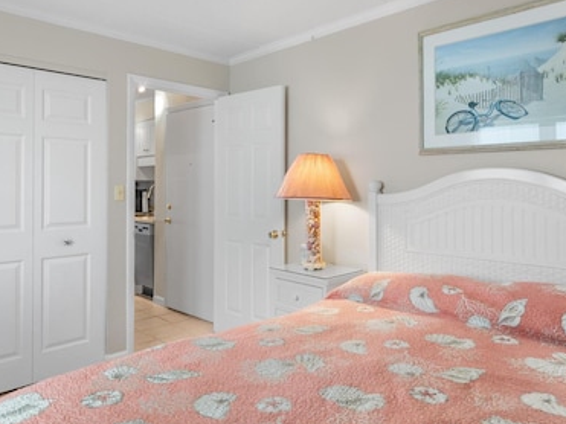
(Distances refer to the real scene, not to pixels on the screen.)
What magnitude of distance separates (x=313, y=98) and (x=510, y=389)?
244cm

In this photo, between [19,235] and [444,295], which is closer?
[444,295]

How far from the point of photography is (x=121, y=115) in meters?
3.38

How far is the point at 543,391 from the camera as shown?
4.30 feet

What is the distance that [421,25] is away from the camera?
105 inches

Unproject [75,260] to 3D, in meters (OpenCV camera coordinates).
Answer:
(-1.39, 0.31, 3.27)

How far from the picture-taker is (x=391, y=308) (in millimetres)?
2218

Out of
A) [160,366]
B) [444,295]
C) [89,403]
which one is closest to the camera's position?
[89,403]

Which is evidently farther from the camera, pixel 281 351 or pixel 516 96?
pixel 516 96

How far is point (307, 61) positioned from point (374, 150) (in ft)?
2.97

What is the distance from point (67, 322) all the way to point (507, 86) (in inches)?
122

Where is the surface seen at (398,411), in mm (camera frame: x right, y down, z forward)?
(300, 504, 1220)

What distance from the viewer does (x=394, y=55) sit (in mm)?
2814

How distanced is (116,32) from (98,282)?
1.77 metres

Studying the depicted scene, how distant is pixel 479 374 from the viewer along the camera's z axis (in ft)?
4.71

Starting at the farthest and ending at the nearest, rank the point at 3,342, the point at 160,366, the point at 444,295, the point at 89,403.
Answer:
the point at 3,342
the point at 444,295
the point at 160,366
the point at 89,403

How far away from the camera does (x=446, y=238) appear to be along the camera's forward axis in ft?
8.29

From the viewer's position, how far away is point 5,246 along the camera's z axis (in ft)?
9.80

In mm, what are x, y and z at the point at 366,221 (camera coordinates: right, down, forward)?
(555, 56, 3033)

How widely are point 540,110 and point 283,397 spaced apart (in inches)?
72.8

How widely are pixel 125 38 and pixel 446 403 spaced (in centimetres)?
318

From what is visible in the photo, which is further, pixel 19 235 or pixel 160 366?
pixel 19 235

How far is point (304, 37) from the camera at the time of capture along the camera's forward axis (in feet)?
10.9
